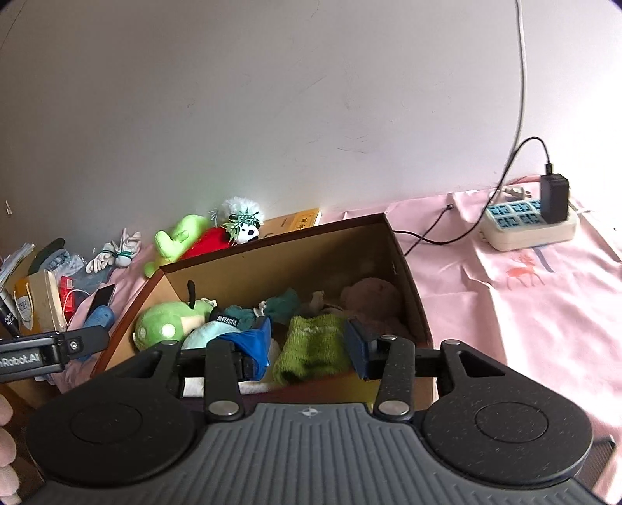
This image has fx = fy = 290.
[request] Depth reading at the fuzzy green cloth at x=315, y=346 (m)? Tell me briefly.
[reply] Close to 0.232 m.
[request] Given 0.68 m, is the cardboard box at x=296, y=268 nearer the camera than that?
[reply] Yes
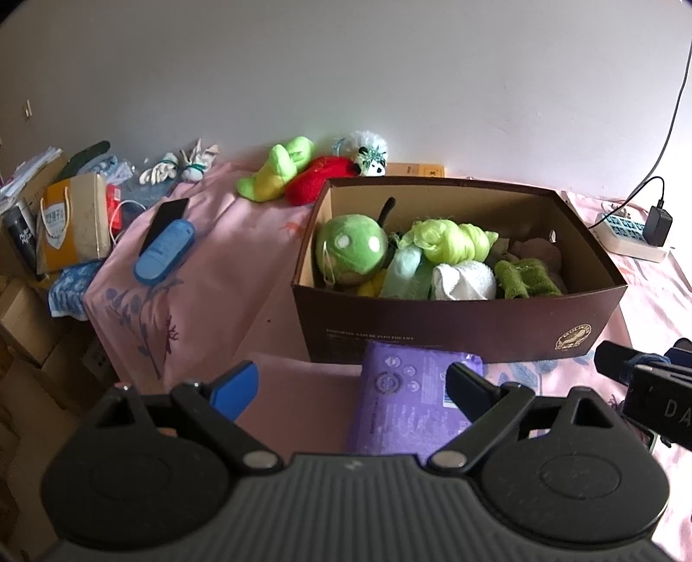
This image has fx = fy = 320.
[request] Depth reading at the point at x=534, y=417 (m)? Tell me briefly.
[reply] Close to 0.086 m.
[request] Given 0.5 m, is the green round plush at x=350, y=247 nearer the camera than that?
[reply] Yes
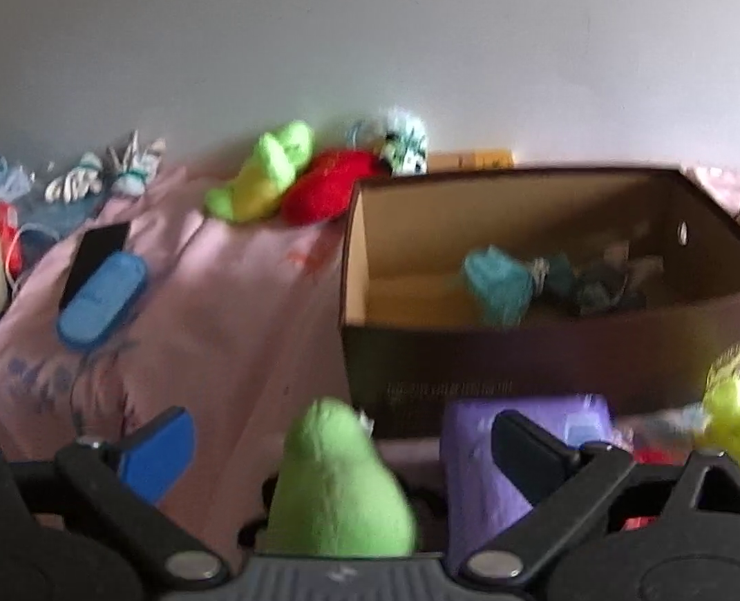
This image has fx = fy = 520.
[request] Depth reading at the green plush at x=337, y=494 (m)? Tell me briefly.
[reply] Close to 0.240 m.
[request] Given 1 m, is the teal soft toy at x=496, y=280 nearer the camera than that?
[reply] Yes
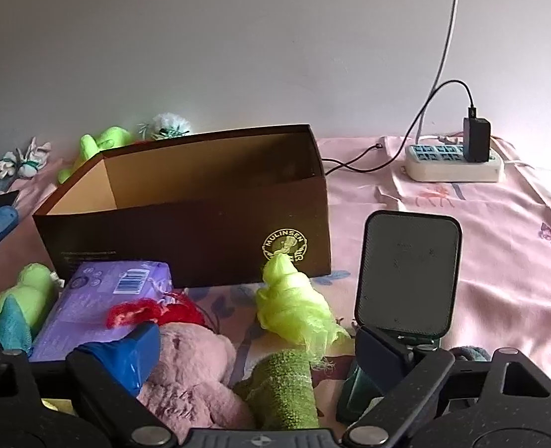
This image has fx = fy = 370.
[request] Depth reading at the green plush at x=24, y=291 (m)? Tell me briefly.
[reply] Close to 0.305 m.
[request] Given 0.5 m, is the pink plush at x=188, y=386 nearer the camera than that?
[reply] Yes
